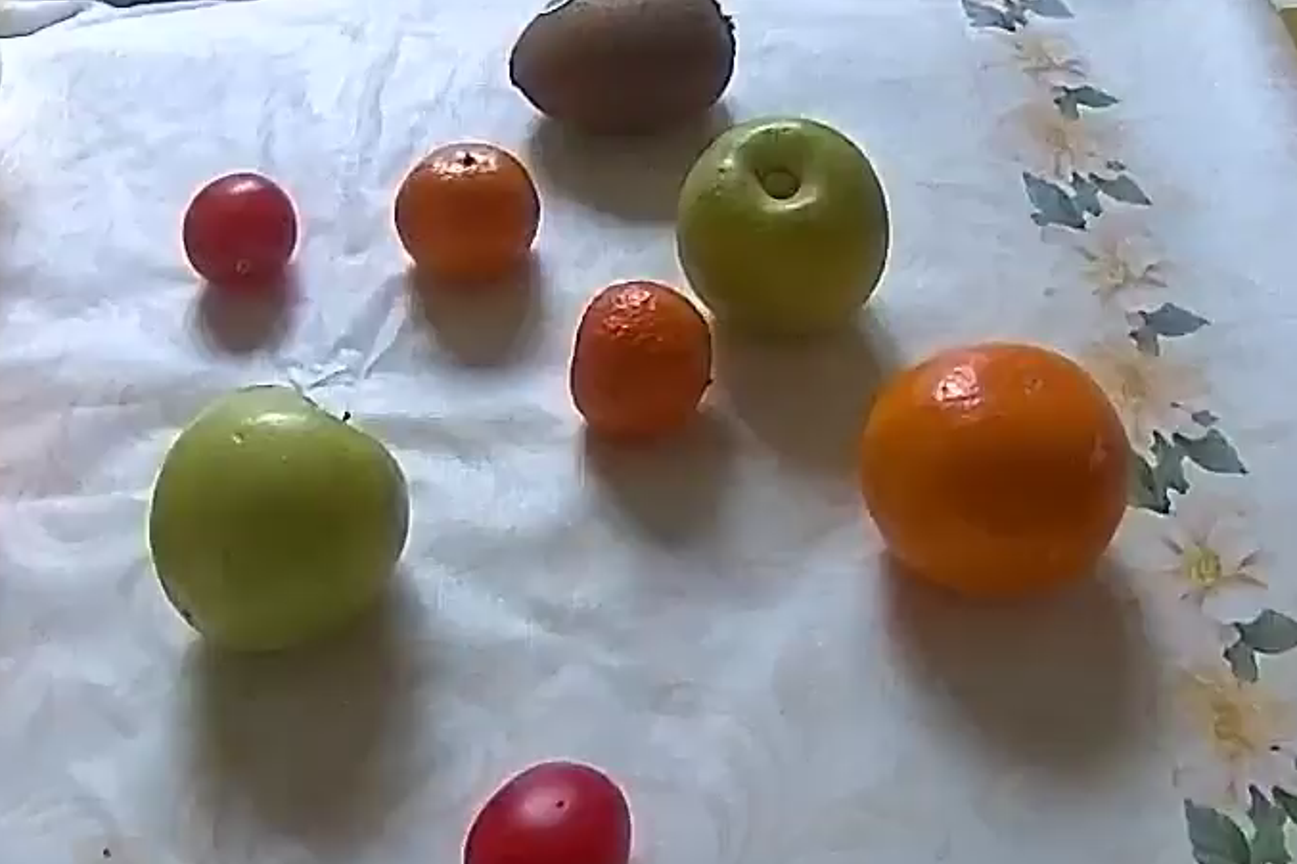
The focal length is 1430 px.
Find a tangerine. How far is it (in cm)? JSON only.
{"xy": [989, 458], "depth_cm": 28.4}
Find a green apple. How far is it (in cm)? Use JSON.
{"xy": [276, 520], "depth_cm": 27.0}
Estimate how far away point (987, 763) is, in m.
0.286
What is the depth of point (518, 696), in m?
0.294
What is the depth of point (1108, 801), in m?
0.280
